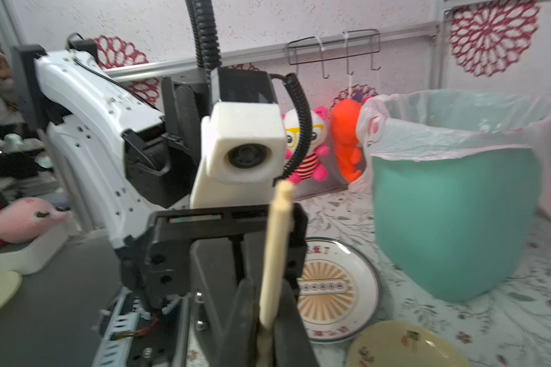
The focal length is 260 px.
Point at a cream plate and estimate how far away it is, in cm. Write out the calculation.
Pixel: (397, 353)
Endpoints: (347, 353), (460, 353)
Size in pixels = 460 - 347 = 113 px
Real size ≈ 13.7 cm
Distance = focal length × real size / size in pixels = 260 × 13.7 / 113 = 31.5 cm
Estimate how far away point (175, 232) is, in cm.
14.2
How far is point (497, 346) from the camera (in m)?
0.344
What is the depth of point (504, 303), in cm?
39.2
